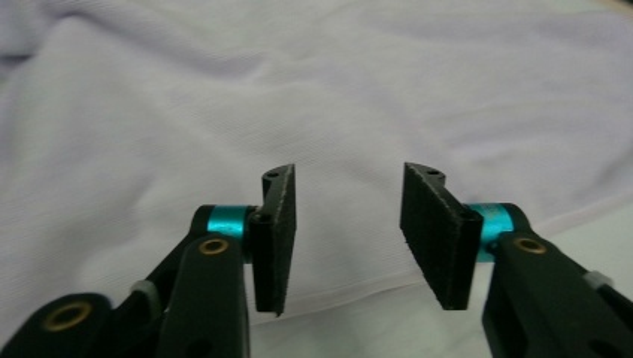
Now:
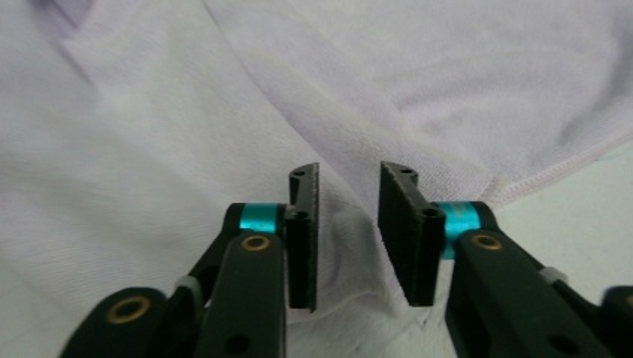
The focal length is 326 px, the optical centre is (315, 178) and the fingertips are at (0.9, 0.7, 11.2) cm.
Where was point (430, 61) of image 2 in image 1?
[479, 107]
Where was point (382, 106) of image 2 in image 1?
[435, 143]
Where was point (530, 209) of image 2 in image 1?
[575, 241]
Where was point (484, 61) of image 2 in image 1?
[528, 108]
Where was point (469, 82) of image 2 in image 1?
[515, 126]
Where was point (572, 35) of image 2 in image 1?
[606, 88]
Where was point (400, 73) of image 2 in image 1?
[451, 116]
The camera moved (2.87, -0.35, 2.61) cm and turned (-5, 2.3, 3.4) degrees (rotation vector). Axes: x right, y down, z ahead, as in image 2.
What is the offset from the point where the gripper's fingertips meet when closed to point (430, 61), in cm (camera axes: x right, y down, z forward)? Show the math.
In image 1: (479, 107)
Lens distortion: small
With the camera's turn undone = (479, 107) rotated by (5, -2.3, -3.4) degrees = (461, 69)
Parallax in x = 461 − 430 = 31 px
Pixels from centre = 461 − 315 = 146 px
Depth = (focal length × move right − pixels from centre × move ahead) ÷ parallax = (326 × 2.87 − 146 × 2.61) ÷ 31 = (935.62 − 381.06) ÷ 31 = 554.56 ÷ 31 = 17.9 cm
Right of the camera = (x − centre x) × depth ÷ focal length = (430 − 315) × 17.9 ÷ 326 = 6.3 cm
Down from the camera = (y − centre y) × depth ÷ focal length = (61 − 178) × 17.9 ÷ 326 = -6.4 cm
From the fingertips = (right, down, depth) − fingertips = (6.3, -6.4, 17.9) − (0.9, 0.7, 11.2) = (5.4, -7.1, 6.7) cm
Is that point where the fingertips would close? no
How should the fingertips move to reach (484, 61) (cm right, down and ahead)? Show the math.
In image 1: (528, 108)
Lens distortion: small
With the camera's turn undone = (528, 108) rotated by (5, -2.3, -3.4) degrees = (509, 68)
Parallax in x = 509 − 484 = 25 px
Pixels from centre = 509 − 315 = 194 px
Depth = (focal length × move right − pixels from centre × move ahead) ÷ parallax = (326 × 2.87 − 194 × 2.61) ÷ 25 = (935.62 − 506.34) ÷ 25 = 429.28 ÷ 25 = 17.2 cm
Right of the camera = (x − centre x) × depth ÷ focal length = (484 − 315) × 17.2 ÷ 326 = 8.9 cm
Down from the camera = (y − centre y) × depth ÷ focal length = (61 − 178) × 17.2 ÷ 326 = -6.2 cm
From the fingertips = (right, down, depth) − fingertips = (8.9, -6.2, 17.2) − (0.9, 0.7, 11.2) = (8.0, -6.9, 6.0) cm
Is that point where the fingertips would close? no
